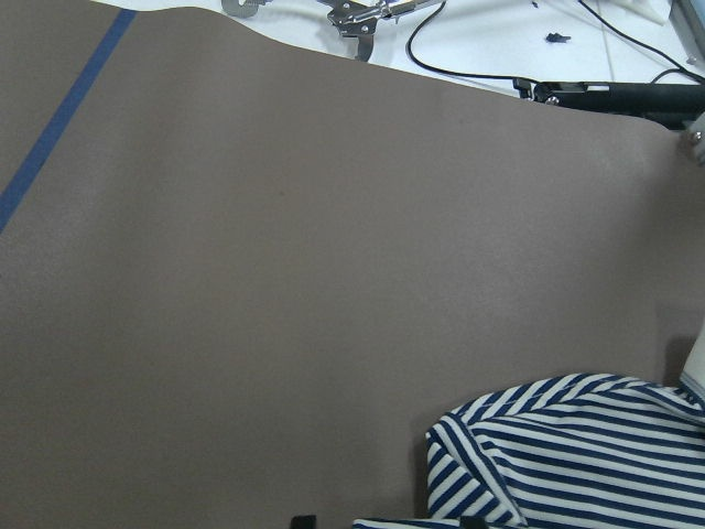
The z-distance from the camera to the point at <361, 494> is 21.3 centimeters.
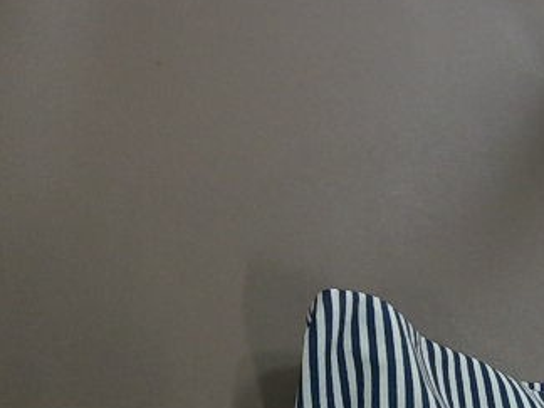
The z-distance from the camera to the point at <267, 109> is 36.7 centimeters.
